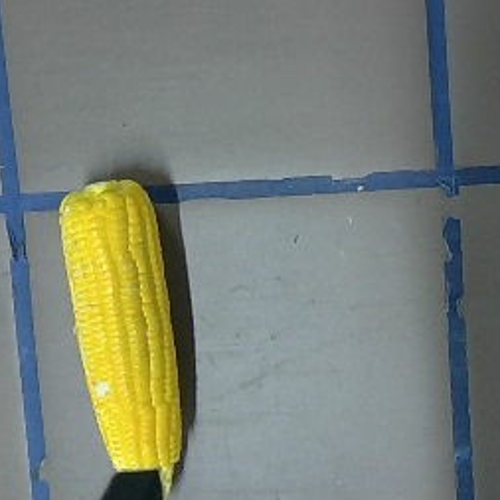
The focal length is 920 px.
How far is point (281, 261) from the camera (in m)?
0.51
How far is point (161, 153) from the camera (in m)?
0.51
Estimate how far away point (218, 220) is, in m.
0.51
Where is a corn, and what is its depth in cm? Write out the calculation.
Location: (111, 244)
Edge pixels: (78, 343), (170, 329)
Span in pixels = sqrt((170 - 78)**2 + (343 - 329)**2) = 93 px
Real span ~ 4.7 cm
Depth = focal length * real span / span in pixels = 920 * 4.7 / 93 = 46.5 cm
